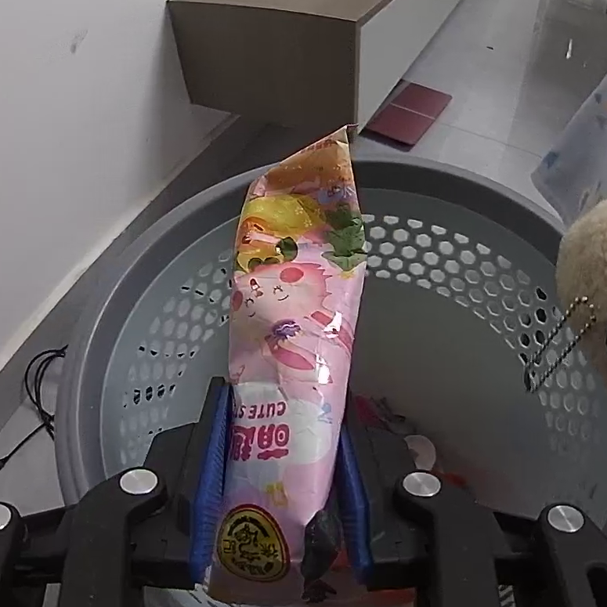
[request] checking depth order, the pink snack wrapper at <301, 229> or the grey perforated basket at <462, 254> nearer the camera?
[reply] It's the pink snack wrapper.
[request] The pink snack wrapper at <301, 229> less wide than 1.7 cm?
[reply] no
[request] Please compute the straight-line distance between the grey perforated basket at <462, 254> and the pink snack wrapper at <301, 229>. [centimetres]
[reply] Roughly 17.4 cm in a straight line.
